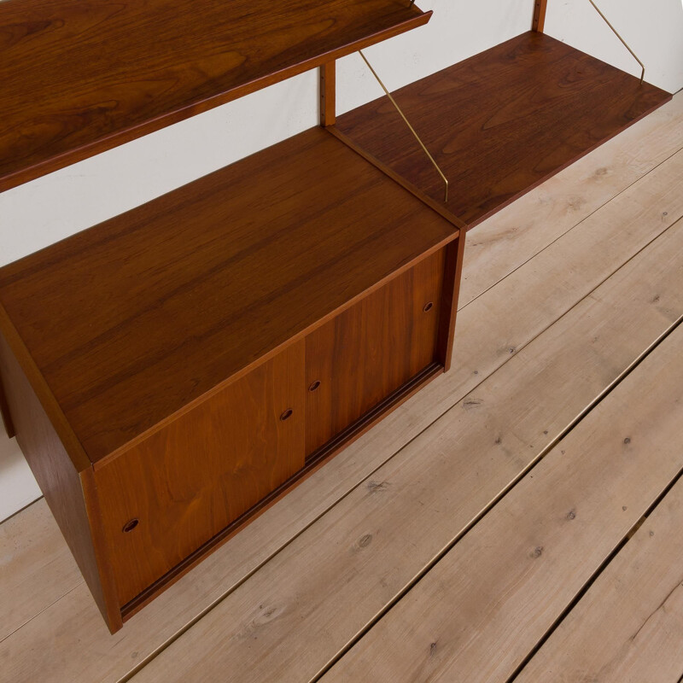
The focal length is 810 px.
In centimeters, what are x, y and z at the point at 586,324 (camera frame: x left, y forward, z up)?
(-70, 230, 5)

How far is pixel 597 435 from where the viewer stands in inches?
79.8

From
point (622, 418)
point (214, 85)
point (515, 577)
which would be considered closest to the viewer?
point (214, 85)

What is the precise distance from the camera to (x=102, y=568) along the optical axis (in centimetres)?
141

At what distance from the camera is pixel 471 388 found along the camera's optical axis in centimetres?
213

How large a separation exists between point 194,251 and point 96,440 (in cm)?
44

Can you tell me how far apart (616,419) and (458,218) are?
783mm

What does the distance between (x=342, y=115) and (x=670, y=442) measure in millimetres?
1141

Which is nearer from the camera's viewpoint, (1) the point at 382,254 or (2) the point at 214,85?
(2) the point at 214,85

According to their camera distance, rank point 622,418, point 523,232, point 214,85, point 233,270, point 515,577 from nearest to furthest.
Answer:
point 214,85 → point 233,270 → point 515,577 → point 622,418 → point 523,232

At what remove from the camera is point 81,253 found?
1.50 m

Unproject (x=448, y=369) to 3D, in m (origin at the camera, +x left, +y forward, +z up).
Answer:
(-0.27, 2.01, -0.07)

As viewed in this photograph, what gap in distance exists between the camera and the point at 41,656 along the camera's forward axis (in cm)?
162

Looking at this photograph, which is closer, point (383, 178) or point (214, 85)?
point (214, 85)

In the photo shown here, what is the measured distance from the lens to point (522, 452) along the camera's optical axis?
6.52 ft

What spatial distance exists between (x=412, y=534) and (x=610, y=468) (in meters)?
0.52

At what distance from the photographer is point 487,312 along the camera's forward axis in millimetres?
2336

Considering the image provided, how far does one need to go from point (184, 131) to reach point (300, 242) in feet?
1.06

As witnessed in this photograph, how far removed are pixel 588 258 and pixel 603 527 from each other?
0.96 m

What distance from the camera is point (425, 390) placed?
212cm

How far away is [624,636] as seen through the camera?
5.49ft

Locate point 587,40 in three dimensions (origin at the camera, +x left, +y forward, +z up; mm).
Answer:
(-776, 2545, 948)

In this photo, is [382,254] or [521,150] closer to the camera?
[382,254]
